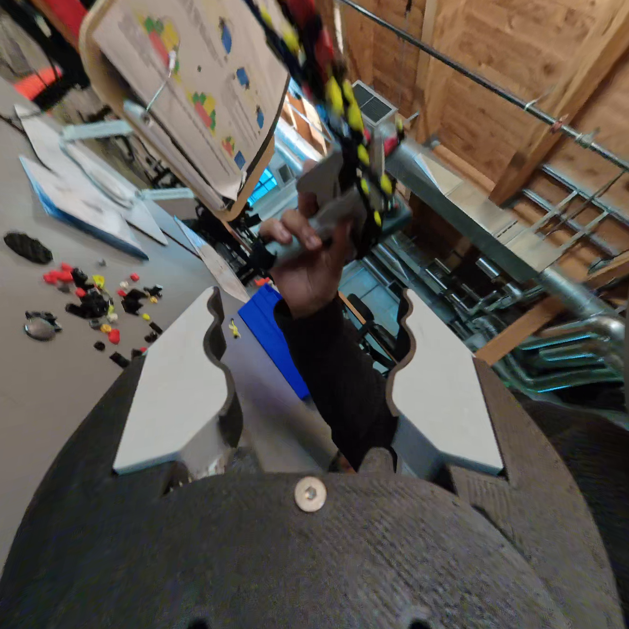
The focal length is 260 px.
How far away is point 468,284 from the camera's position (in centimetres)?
445.8

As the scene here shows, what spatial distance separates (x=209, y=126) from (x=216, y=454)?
527 millimetres

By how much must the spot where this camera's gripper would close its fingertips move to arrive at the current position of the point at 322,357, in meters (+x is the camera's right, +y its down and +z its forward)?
(0.011, 0.075, 0.216)

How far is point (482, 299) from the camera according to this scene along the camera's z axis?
12.988ft

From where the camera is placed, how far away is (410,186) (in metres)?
3.09

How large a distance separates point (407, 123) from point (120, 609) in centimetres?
406.4

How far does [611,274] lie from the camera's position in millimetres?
2315

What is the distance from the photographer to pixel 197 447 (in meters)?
0.06

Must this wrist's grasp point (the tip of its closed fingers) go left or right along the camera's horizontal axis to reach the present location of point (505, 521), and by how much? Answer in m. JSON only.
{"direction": "right", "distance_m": 0.036}

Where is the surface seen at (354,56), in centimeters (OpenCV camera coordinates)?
(50.0, -323.9, 331.8)

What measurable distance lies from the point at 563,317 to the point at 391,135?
369.6 centimetres

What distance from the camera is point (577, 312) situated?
2.35m

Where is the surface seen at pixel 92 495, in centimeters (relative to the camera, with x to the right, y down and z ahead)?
(-4.5, 3.6, 5.3)

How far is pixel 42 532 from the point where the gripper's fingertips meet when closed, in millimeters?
128

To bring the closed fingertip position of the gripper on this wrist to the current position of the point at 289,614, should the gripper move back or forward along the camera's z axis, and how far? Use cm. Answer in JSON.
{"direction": "back", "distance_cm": 11.5}

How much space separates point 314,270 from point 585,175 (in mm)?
3372

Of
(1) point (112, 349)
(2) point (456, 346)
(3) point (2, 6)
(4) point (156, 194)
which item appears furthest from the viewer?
(3) point (2, 6)

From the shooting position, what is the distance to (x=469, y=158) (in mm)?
3240

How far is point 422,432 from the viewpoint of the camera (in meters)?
0.07

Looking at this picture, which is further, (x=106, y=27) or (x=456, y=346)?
(x=106, y=27)

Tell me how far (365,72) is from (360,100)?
903mm

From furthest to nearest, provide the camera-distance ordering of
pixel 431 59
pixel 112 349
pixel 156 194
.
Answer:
pixel 431 59 → pixel 156 194 → pixel 112 349

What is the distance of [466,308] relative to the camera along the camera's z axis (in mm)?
4323

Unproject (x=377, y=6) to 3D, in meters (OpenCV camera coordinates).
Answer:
(0.691, -3.394, 2.907)

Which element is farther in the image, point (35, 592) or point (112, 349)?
point (112, 349)

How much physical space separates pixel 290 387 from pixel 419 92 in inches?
138.90

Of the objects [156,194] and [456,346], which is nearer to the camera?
[456,346]
